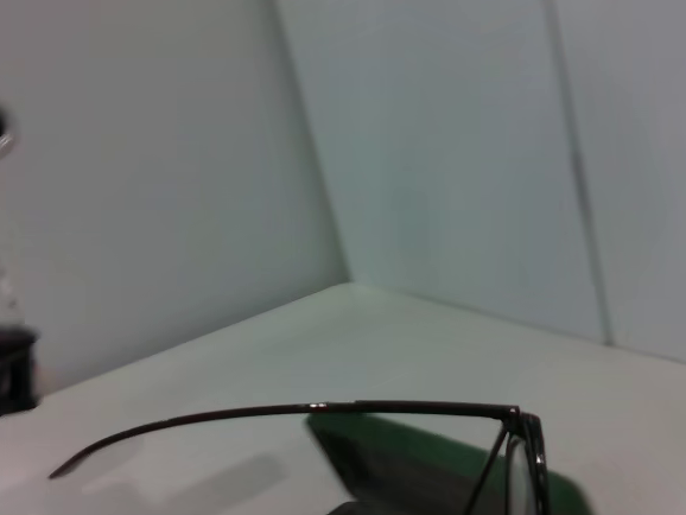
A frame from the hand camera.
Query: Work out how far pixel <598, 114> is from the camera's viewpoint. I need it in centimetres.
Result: 50.0 centimetres.
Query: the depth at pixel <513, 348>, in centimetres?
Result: 62.0 centimetres.
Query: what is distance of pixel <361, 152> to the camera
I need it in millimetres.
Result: 793 millimetres.
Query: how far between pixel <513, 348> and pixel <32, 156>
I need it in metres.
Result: 0.488 metres.
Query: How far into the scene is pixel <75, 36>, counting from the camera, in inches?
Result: 28.0 inches.
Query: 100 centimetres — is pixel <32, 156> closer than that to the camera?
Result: Yes.
